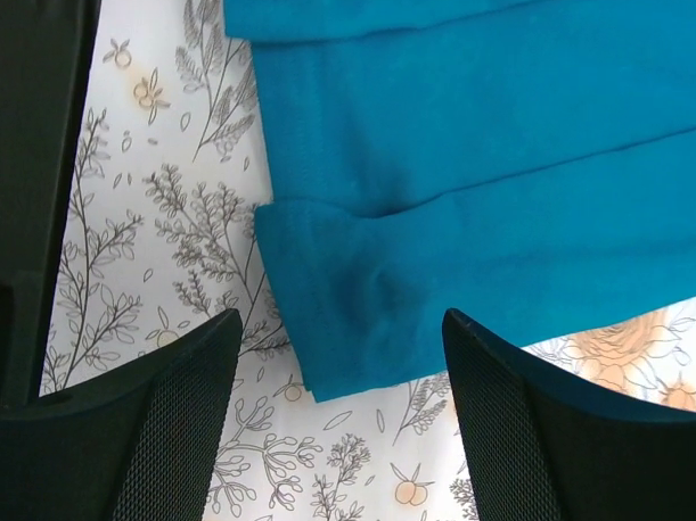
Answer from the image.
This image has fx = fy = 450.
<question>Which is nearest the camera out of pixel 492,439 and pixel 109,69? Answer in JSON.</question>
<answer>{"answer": "pixel 492,439"}</answer>
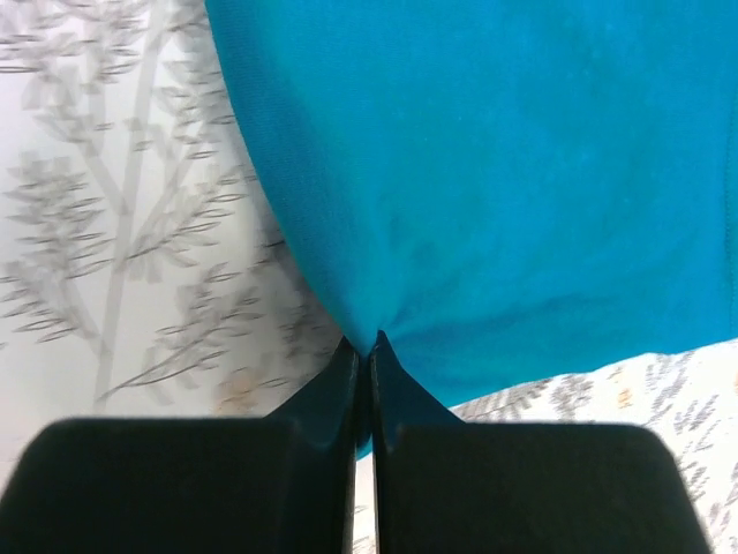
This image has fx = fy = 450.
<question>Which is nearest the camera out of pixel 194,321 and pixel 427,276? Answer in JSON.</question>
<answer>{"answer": "pixel 194,321"}</answer>
